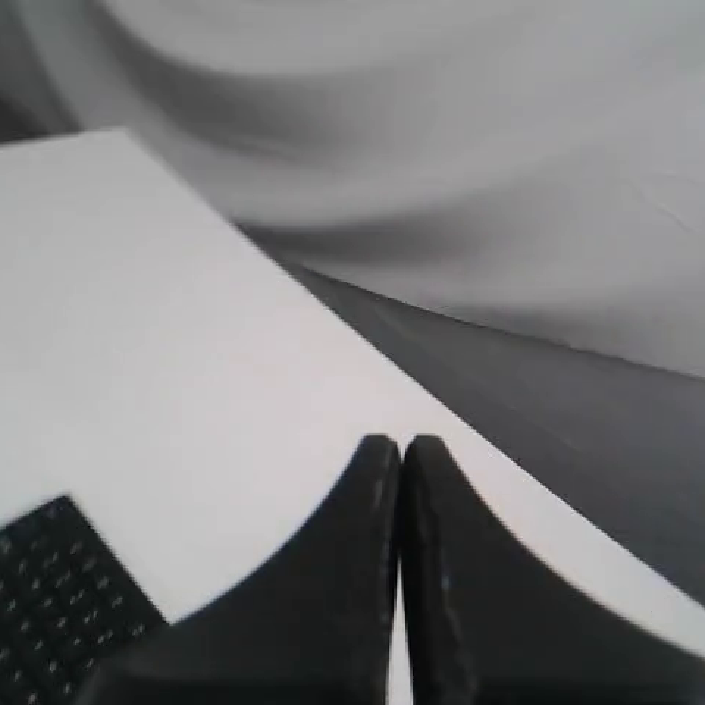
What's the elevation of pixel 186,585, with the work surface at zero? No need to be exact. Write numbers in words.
Zero inches.
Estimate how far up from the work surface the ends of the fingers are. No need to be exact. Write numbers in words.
Seventeen inches.
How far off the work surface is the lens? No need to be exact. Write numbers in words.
Twenty-one inches.
